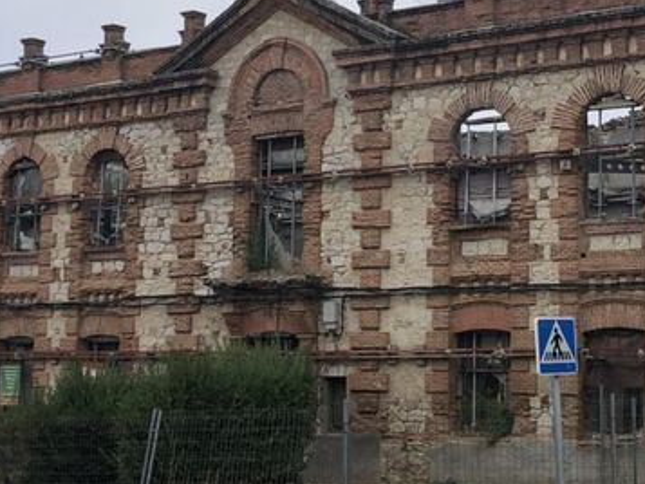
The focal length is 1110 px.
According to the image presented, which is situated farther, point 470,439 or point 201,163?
point 201,163

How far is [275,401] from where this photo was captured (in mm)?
21097

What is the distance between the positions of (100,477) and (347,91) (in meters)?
9.50

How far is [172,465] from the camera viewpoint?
20339 mm

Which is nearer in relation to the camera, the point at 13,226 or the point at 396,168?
the point at 396,168

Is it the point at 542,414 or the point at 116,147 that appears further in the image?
the point at 116,147

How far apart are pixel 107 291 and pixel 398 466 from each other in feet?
28.5

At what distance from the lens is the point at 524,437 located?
20871 mm

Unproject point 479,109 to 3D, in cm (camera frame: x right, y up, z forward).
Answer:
(321, 272, 2255)

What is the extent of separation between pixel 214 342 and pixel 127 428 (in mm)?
4498

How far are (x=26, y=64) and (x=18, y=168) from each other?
2722 mm

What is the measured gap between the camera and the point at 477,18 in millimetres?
22760

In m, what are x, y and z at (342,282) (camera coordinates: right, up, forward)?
(0.42, -0.86, 23.54)

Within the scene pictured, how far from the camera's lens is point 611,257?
2050 cm

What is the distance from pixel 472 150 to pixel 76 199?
10493 mm

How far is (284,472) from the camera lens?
21105 millimetres

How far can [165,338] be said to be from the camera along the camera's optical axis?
1019 inches

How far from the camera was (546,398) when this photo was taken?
20.9 metres

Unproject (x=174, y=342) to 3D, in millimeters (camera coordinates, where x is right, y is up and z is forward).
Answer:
(-3366, -2292, 25682)

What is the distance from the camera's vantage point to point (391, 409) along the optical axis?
896 inches

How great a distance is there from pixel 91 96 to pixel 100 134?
3.18 feet
